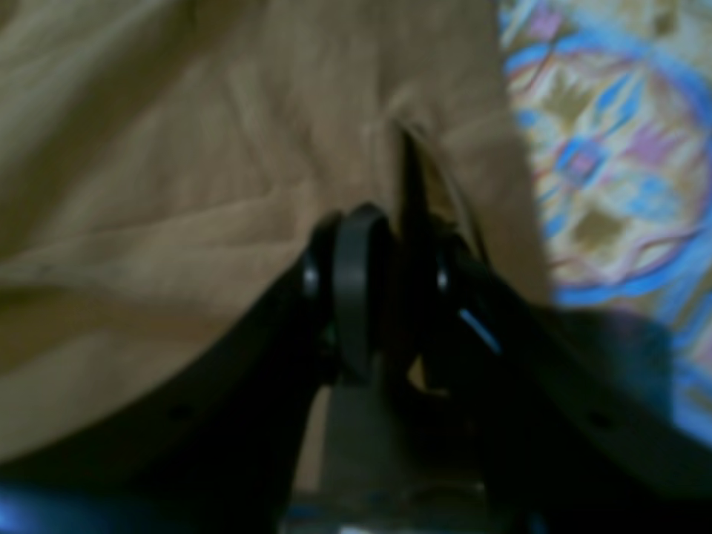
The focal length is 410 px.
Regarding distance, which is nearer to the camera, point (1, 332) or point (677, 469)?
point (677, 469)

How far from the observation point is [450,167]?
122 mm

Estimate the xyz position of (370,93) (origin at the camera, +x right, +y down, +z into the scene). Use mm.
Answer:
(5, -56, 132)

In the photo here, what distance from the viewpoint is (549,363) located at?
6.5cm

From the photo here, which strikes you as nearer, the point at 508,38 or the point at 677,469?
the point at 677,469

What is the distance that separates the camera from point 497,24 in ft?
0.462

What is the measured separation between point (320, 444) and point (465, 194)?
0.085 metres

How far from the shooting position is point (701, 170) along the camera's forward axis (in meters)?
0.121

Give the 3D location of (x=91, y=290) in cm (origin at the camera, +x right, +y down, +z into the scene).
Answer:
(-8.7, 0.8, 14.1)

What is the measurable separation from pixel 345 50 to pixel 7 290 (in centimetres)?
13.9

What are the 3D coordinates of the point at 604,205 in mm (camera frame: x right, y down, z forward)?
(80, -20, 125)

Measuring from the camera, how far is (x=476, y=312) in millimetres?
79

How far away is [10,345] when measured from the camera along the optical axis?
0.472 ft

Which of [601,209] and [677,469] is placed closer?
[677,469]

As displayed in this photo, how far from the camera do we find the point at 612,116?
12.8 cm

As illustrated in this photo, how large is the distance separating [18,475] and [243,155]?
0.111 metres

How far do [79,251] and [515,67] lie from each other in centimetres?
16.2

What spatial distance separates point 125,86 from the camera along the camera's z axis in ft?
0.485

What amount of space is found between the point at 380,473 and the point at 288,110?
0.383 feet

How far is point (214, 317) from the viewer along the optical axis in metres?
0.132

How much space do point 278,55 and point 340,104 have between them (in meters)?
0.030
